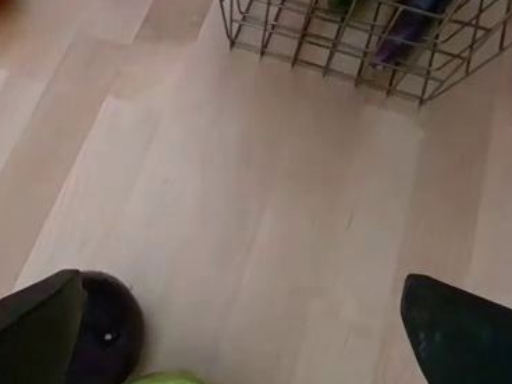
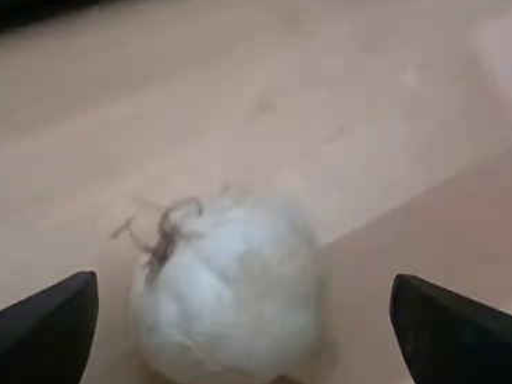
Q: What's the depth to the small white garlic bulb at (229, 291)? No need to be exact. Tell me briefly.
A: Looks like 9 cm.
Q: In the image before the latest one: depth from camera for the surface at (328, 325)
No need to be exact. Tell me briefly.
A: Close to 29 cm.
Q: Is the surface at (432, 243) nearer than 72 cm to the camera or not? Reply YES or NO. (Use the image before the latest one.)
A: YES
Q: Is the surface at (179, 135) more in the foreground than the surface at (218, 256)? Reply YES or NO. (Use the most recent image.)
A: NO
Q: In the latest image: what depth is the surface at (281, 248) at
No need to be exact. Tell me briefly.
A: I'd estimate 10 cm.
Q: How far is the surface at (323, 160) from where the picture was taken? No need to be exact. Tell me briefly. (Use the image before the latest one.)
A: It's roughly 33 cm from the lens.
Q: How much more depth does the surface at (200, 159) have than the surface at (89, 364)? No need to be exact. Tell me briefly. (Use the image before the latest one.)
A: The surface at (200, 159) is 10 cm farther back.
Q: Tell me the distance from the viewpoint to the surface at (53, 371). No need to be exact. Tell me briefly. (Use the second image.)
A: It's about 8 cm away.
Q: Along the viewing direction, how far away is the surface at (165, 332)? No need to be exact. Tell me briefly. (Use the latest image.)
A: Looks like 9 cm.
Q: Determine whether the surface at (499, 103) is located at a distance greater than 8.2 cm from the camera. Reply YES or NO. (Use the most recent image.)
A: YES
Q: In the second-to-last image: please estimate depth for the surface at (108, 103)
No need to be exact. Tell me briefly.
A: 33 cm from the camera.
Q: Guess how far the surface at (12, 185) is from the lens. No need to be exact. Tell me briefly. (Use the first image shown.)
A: Estimated at 29 cm.
